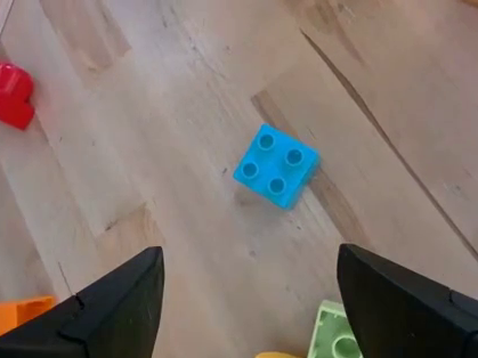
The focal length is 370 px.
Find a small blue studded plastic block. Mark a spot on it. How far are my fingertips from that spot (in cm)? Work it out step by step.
Where the fingertips would meet: pixel (258, 267), depth ≈ 10.9 cm
Small blue studded plastic block: pixel (278, 163), depth ≈ 18.3 cm
Ahead = object depth − fingertip depth = 18.3 − 10.9 = 7.4 cm
Right of the fingertips ≈ 1.7 cm
Down from the fingertips ≈ -3.8 cm
Distance = √(ahead² + right² + down²) = √(7.4² + 1.7² + (-3.8)²) = 8.5 cm
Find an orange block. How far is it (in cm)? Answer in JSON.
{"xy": [10, 314], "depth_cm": 22.3}
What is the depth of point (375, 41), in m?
0.190
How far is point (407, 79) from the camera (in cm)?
18.3
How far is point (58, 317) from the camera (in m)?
0.065
